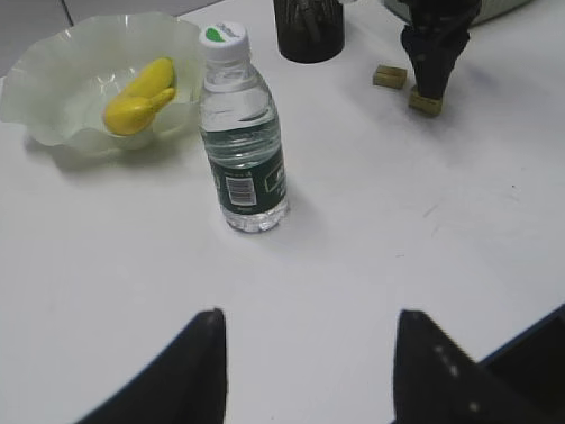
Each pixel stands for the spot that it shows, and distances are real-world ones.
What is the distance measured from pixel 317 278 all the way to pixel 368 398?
101 mm

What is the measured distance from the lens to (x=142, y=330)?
0.415 metres

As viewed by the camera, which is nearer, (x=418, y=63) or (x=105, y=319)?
(x=105, y=319)

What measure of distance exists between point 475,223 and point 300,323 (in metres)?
0.168

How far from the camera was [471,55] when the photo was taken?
0.604m

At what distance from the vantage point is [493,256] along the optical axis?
42.7 cm

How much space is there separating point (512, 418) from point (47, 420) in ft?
1.212

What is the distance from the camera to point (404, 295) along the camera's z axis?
412mm

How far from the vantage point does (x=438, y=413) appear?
88 millimetres

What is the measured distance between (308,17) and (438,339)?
1.763 ft

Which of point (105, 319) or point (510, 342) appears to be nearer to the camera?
point (510, 342)

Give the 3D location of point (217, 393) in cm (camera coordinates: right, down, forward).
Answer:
(-1.3, 3.5, 10.9)

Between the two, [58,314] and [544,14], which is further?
[544,14]

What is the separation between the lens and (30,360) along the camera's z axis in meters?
0.408

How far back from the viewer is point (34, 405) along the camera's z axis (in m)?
0.385

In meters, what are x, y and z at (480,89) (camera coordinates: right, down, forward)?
(0.204, -0.126, 0.564)

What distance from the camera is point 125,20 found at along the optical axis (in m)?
0.620

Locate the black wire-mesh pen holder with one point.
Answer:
(307,21)
